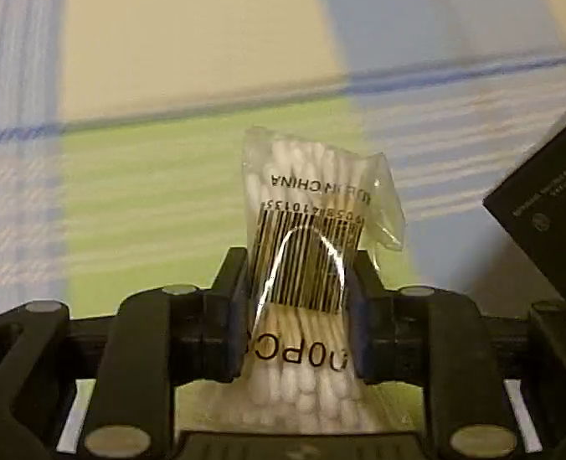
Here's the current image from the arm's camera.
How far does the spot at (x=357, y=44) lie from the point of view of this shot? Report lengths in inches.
Approx. 12.9 inches

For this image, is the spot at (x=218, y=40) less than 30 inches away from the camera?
Yes

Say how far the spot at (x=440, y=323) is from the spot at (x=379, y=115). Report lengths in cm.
Approx. 22.4 centimeters

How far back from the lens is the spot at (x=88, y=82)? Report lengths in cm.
Approx. 30.3 centimeters

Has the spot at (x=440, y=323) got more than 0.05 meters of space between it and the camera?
Yes

